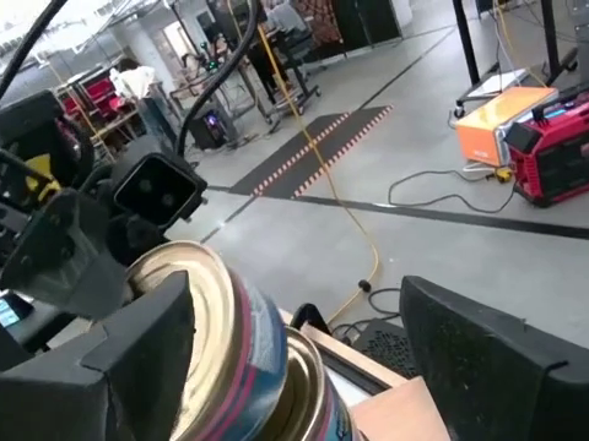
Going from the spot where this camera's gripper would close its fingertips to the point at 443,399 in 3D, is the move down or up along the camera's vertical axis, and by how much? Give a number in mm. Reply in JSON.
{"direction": "down", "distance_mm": 19}

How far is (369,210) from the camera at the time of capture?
255.0 centimetres

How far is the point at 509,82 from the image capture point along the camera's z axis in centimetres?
272.2

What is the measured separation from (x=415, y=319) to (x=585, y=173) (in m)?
2.15

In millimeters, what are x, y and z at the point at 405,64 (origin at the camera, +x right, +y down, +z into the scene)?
(1253, -1782, 4620)

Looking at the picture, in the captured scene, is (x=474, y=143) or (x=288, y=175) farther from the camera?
(x=288, y=175)

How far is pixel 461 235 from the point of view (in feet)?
6.61

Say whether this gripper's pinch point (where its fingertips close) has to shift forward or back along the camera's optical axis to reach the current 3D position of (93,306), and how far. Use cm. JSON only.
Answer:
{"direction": "forward", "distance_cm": 7.8}

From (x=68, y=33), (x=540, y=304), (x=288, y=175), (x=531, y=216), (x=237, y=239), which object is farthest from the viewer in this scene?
(x=68, y=33)

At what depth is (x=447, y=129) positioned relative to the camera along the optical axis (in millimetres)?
2970

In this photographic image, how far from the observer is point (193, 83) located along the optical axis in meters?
4.94

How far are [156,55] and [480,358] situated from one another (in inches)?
215.84

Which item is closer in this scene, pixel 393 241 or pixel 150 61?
pixel 393 241

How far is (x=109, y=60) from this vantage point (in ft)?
15.42

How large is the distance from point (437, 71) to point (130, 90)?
3.48 meters

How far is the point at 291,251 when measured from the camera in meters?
2.54

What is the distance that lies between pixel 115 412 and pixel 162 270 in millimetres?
123

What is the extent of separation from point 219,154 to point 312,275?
3.11 metres

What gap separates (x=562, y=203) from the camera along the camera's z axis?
1.91 m

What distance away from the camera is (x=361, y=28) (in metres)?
5.42

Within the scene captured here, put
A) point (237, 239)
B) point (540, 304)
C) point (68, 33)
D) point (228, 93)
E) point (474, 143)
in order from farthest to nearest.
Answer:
point (228, 93)
point (68, 33)
point (237, 239)
point (474, 143)
point (540, 304)

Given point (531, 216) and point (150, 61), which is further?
point (150, 61)

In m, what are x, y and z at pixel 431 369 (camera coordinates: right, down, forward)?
(0.031, 0.034, 0.091)

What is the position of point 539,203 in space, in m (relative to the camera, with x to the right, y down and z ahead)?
(1.137, -0.077, 1.929)

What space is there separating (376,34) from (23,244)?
5881 millimetres

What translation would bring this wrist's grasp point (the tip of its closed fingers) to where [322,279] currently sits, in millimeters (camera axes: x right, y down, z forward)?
(143, 306, 2076)

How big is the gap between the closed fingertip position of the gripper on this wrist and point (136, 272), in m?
0.11
